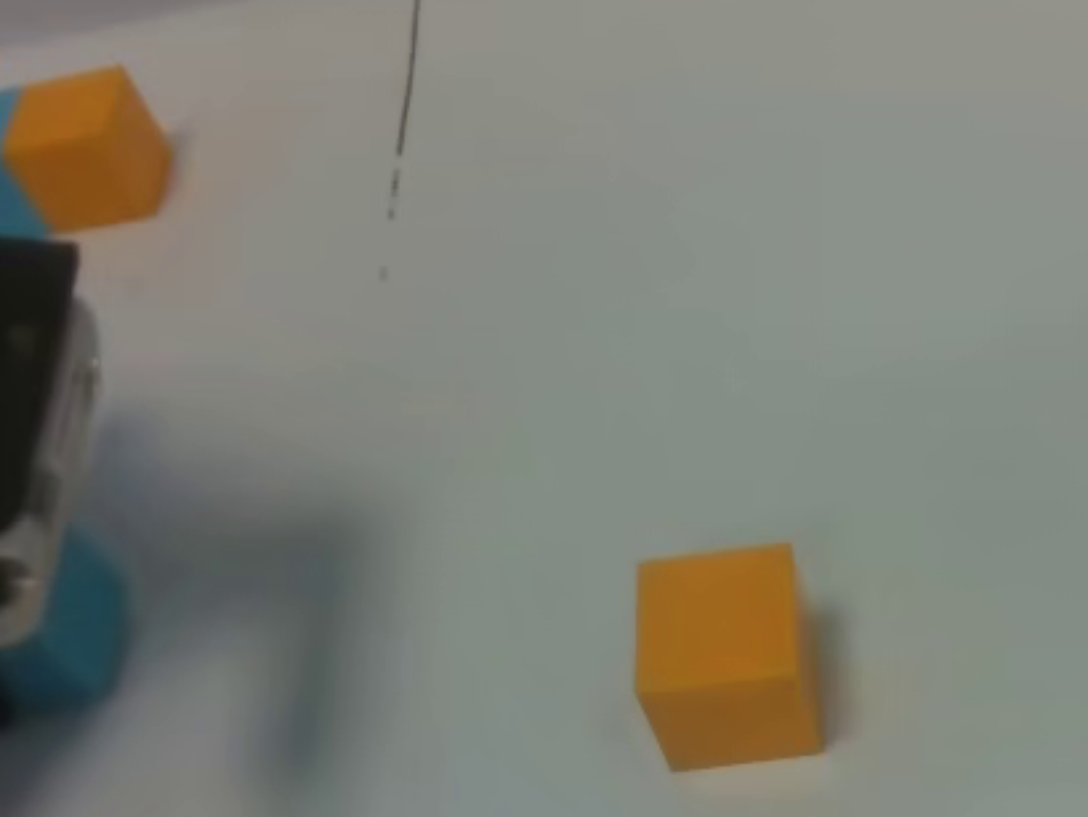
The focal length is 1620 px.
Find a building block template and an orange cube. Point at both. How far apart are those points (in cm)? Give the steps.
Building block template: pixel (35, 150), depth ≈ 48.3 cm
Orange cube: pixel (730, 655), depth ≈ 33.2 cm
Offset in the image plane ≈ 25.3 cm
Depth offset = 48.3 − 33.2 = 15.1 cm
Straight-line distance = √(offset in the image plane² + depth offset²) = √(25.3² + 15.1²) = 29.5 cm
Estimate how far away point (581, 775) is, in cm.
36.2
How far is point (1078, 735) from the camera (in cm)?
35.4
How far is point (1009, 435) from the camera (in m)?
0.41
